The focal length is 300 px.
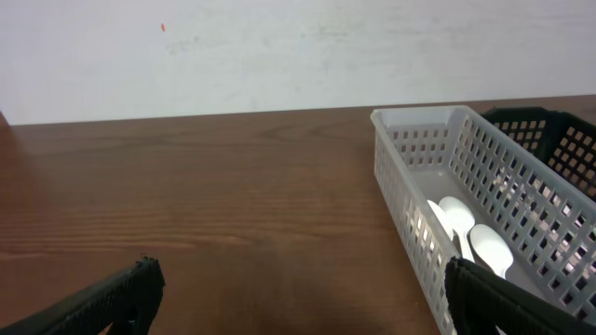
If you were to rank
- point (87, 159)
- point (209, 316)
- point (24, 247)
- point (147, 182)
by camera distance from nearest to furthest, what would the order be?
point (209, 316) → point (24, 247) → point (147, 182) → point (87, 159)

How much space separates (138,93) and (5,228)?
0.308m

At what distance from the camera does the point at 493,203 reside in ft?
1.068

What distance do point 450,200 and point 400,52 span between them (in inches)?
12.63

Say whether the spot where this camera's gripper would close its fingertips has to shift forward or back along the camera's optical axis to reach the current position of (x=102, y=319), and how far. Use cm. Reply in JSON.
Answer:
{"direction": "back", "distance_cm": 2.6}

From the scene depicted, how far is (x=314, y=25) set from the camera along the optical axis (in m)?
0.520

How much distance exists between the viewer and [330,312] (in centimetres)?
25.6

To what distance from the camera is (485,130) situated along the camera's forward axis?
1.096 ft

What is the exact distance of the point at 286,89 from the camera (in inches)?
22.85

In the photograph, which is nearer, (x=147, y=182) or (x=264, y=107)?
(x=147, y=182)

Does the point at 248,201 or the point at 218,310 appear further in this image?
the point at 248,201

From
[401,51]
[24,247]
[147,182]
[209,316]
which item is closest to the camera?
[209,316]

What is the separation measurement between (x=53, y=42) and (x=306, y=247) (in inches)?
22.24

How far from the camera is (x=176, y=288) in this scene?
0.281m

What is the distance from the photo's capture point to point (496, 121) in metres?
0.375

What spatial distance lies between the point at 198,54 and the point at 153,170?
229mm

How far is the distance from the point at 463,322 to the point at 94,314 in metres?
0.095

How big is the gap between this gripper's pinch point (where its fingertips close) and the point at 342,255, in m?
0.222

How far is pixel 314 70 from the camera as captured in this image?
56.3 cm

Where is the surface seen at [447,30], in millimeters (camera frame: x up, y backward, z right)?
(245, -534, 263)

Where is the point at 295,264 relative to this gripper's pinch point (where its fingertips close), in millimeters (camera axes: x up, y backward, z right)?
(-62, -204, -3)

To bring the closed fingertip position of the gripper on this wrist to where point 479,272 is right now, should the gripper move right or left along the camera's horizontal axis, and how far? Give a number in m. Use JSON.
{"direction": "right", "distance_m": 0.049}

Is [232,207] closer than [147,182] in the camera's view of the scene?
Yes

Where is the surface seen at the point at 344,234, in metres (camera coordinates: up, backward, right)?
(-0.073, -0.329, 0.048)

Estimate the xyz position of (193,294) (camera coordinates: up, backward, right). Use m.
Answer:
(-0.116, -0.275, -0.097)

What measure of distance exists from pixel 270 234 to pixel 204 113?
1.182 feet

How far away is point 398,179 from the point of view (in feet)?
0.985
